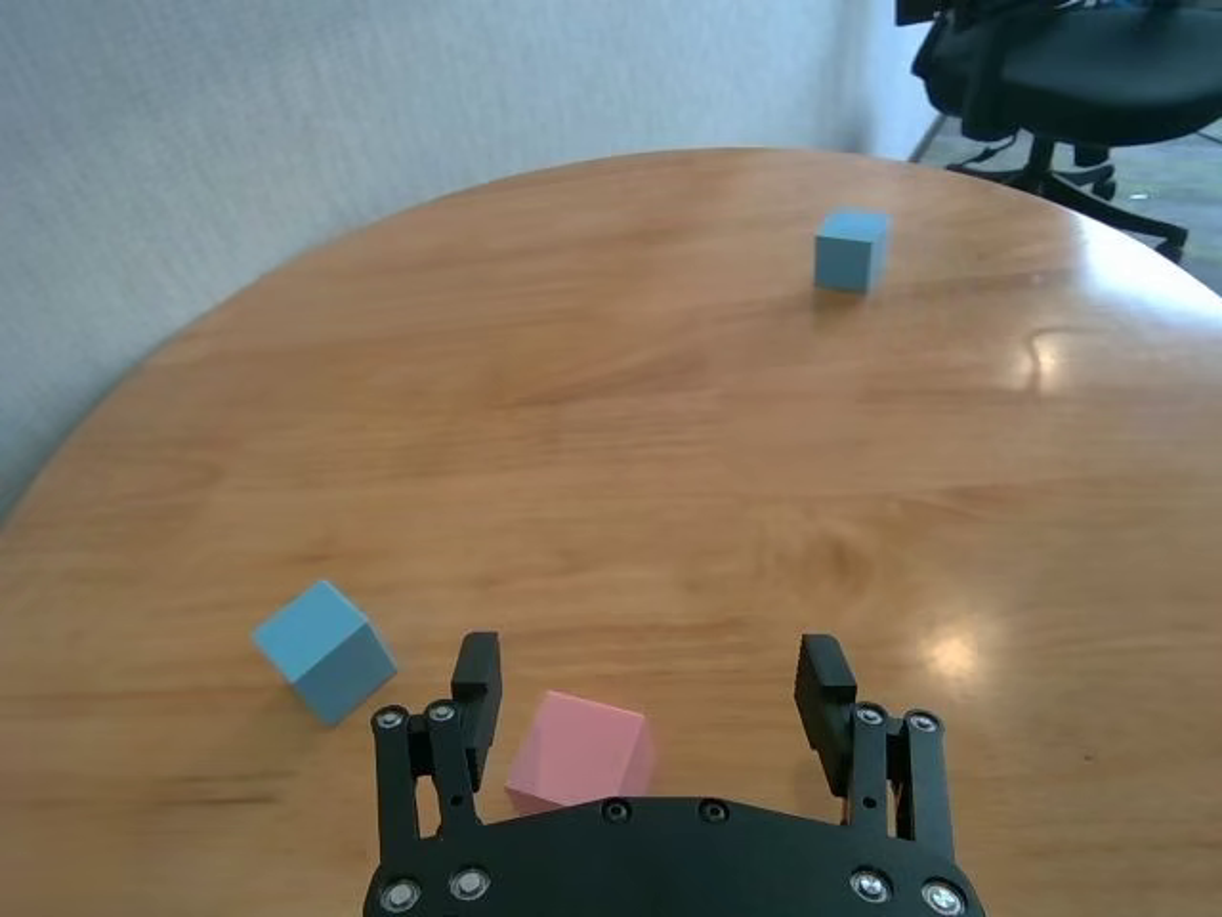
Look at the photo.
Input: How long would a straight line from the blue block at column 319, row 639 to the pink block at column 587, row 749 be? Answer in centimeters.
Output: Approximately 10.0 cm.
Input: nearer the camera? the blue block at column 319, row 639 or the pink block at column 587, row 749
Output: the pink block
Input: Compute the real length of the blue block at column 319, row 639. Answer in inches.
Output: Roughly 1.6 in.
